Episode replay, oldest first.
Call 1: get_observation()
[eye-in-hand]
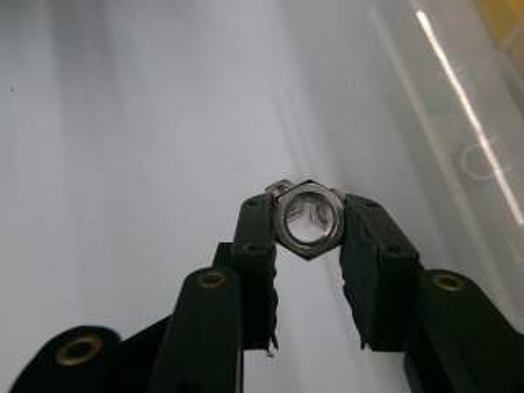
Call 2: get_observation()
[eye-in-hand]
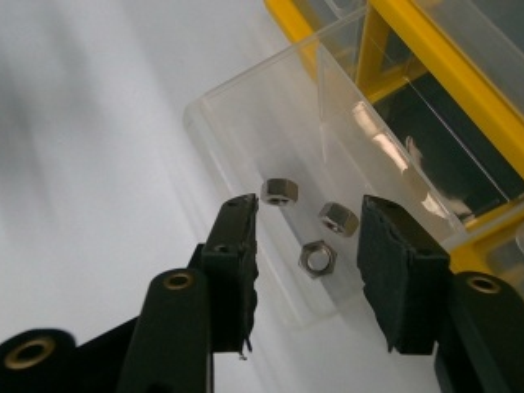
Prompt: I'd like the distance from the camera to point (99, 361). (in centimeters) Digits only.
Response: 6.3

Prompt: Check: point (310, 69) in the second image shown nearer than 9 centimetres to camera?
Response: no

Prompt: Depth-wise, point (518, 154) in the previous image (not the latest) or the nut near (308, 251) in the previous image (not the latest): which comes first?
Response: nut near (308, 251) in the previous image (not the latest)

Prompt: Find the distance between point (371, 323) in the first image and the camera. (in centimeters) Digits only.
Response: 7.7

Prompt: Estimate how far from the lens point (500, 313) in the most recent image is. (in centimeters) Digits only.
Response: 5.9

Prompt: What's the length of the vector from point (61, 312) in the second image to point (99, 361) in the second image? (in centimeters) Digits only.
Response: 23.3

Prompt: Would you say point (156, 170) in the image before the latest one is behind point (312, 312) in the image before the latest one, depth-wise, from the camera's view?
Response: yes

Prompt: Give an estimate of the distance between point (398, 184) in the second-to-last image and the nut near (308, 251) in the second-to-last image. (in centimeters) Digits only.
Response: 11.8

